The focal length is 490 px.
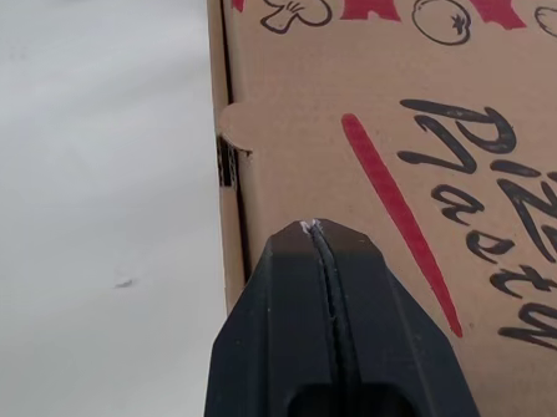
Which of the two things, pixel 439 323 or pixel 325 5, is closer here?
pixel 439 323

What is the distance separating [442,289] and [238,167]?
0.056 metres

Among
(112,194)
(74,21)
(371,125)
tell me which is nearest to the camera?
(371,125)

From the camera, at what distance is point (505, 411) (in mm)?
92

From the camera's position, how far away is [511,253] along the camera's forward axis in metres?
0.112

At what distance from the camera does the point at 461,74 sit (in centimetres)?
13.8

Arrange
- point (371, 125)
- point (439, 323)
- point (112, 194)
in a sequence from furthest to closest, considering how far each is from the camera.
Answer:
point (112, 194) → point (371, 125) → point (439, 323)

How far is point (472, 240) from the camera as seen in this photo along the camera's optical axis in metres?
0.112

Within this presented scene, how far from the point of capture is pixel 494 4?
0.516 feet

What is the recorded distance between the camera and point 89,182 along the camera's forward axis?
0.607 feet

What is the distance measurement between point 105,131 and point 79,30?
65 millimetres

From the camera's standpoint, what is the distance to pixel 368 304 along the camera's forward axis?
0.069 metres

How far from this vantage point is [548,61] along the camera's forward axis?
0.482 ft

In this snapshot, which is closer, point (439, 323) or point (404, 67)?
point (439, 323)

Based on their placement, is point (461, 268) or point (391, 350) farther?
point (461, 268)

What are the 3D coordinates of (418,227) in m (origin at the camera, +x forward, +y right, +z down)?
(0.111, 0.032, 0.004)

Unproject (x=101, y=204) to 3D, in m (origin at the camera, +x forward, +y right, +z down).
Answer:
(0.180, -0.066, -0.001)

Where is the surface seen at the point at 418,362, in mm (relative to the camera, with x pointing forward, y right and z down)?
(62, 18, 19)

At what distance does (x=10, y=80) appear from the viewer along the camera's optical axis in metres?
0.211

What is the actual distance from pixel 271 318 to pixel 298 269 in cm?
1.1

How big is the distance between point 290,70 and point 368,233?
2.00 inches

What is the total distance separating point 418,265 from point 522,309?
24 millimetres

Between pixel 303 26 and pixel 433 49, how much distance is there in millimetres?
39
